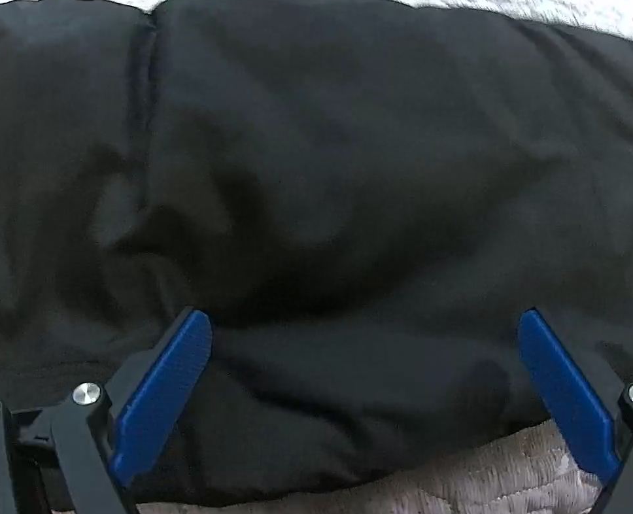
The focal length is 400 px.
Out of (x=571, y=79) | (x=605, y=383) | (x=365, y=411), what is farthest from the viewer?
(x=571, y=79)

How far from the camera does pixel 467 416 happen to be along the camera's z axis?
115 mm

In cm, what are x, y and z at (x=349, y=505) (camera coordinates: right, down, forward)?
(0.9, 8.9, 12.3)

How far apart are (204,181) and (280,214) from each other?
28mm

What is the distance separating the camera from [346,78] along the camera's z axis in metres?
0.138

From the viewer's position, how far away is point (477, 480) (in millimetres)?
128

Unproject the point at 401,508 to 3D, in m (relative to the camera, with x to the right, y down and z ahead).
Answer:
(0.027, 0.093, 0.124)

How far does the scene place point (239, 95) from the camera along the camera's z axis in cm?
13.2

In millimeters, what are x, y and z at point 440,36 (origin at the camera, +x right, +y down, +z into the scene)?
(51, -92, 145)

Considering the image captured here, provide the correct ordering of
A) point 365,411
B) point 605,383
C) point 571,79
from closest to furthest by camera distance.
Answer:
point 605,383 < point 365,411 < point 571,79

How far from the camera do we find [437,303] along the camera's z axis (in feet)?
0.406

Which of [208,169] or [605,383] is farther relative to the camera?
[208,169]

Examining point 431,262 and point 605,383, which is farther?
point 431,262

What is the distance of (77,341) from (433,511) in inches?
5.45

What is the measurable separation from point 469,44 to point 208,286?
5.54 inches

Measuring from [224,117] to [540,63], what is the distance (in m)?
0.135

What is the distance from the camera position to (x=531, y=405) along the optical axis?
0.381ft

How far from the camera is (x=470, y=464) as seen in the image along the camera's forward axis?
0.425 ft

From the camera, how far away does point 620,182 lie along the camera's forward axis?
13.0cm

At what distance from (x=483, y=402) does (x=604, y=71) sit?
15.8 cm

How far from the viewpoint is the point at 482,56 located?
0.142m

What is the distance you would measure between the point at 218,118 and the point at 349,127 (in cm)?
4.5

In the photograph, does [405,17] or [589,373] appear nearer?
[589,373]
